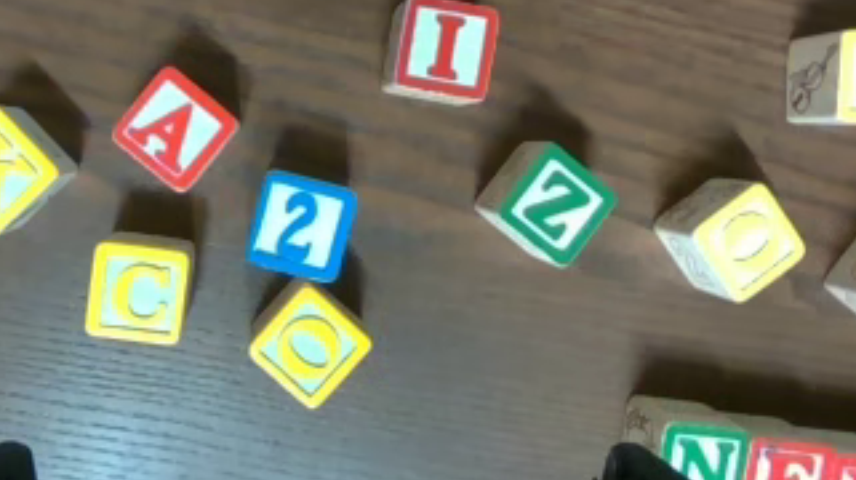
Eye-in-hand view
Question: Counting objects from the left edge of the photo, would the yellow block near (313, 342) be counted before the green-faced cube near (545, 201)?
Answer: yes

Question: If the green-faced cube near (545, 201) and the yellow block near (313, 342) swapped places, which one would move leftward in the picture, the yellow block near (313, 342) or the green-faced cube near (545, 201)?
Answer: the green-faced cube

